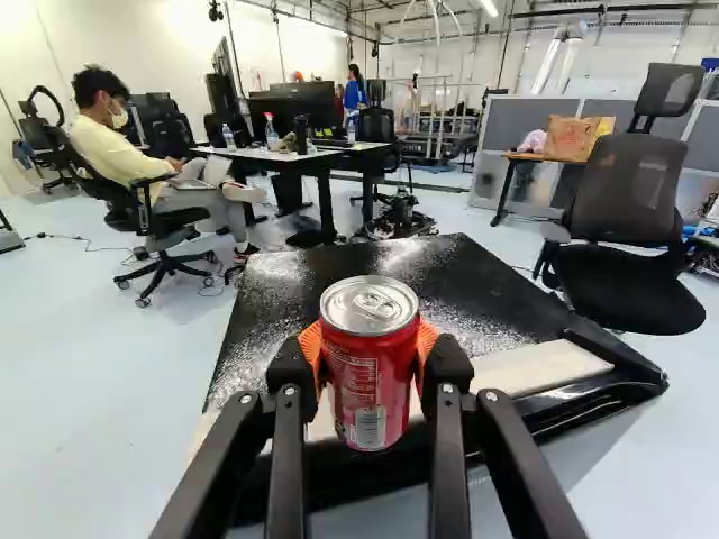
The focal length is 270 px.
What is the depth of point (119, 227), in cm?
148.6
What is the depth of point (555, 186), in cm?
287.7
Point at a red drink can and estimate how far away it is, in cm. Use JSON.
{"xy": [367, 311], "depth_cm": 14.3}
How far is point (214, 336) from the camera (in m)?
1.464
